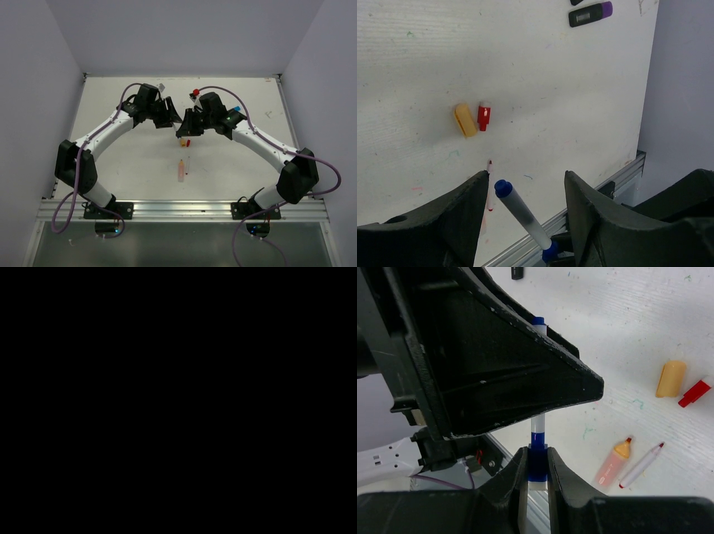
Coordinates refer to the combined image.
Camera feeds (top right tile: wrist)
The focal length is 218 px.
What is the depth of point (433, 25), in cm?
23.4
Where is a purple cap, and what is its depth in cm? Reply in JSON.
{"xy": [606, 9], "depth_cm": 38.9}
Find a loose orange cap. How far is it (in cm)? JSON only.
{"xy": [465, 119], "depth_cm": 26.6}
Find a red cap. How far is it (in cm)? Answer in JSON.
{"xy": [484, 116], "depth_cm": 29.3}
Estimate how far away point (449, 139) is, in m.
0.280
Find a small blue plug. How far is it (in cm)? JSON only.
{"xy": [503, 188], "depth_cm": 11.6}
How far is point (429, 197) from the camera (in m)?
0.283
